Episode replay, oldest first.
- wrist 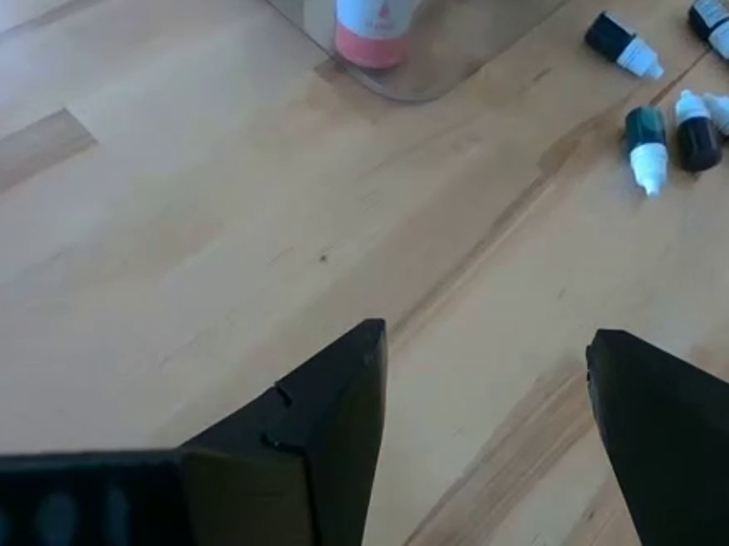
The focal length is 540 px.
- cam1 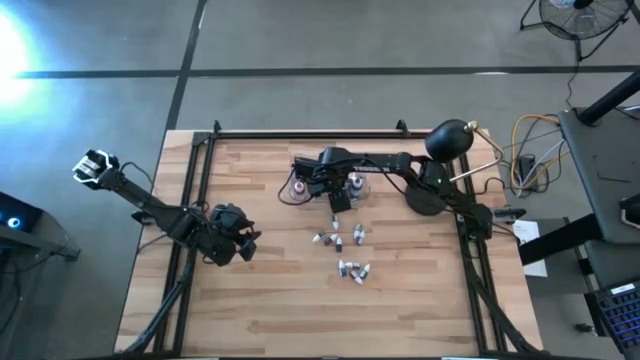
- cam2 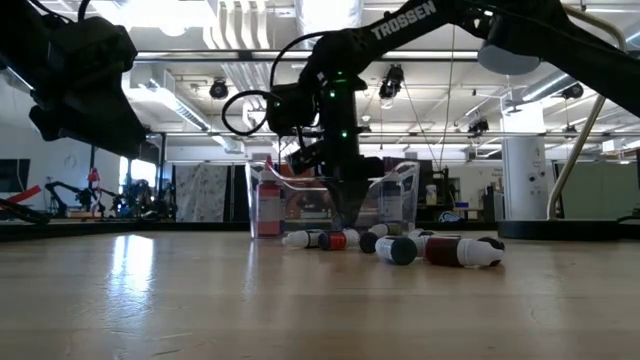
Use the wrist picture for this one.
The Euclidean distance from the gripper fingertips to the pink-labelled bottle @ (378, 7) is 18 centimetres.
